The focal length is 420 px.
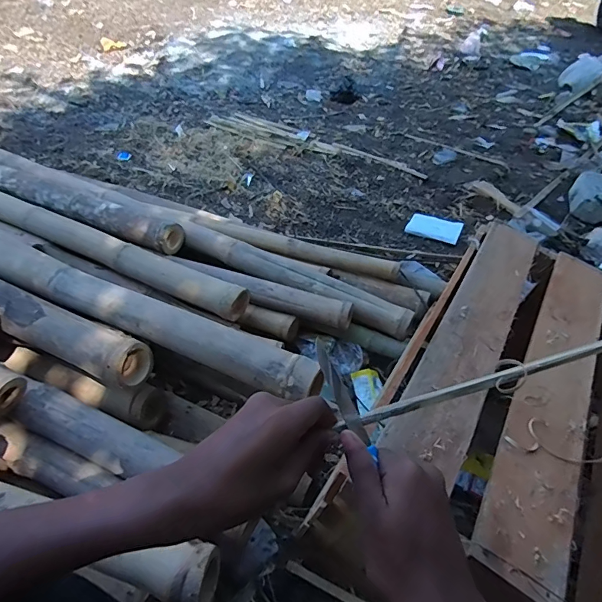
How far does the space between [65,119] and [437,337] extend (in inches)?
90.45

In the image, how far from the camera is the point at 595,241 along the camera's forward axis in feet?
4.44

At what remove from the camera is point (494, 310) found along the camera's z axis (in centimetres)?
60.7

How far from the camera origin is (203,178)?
1.70 m

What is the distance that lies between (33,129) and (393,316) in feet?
6.68

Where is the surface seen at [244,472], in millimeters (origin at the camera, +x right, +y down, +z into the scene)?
(-38, 114, 277)

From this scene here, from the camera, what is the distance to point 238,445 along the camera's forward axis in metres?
0.28

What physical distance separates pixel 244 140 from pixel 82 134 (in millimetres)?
790

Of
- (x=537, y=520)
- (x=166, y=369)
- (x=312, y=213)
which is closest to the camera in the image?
(x=537, y=520)

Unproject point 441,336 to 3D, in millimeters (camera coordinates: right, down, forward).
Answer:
(189, 47, 561)

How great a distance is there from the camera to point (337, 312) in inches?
38.85

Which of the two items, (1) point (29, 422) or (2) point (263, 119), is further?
(2) point (263, 119)

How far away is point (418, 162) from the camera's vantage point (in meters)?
1.82

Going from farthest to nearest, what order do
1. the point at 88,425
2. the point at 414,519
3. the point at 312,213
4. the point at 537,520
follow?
the point at 312,213, the point at 88,425, the point at 537,520, the point at 414,519

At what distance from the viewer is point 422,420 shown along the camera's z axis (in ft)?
1.54

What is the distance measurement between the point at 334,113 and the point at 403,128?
39.5 centimetres

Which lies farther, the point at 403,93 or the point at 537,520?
the point at 403,93

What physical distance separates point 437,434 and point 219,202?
132.8 centimetres

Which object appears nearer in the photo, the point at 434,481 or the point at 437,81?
the point at 434,481

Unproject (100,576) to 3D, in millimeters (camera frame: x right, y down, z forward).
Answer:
(-263, 362, 548)

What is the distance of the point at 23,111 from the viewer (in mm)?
2181

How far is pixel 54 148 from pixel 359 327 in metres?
1.68

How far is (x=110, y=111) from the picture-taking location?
2.22m
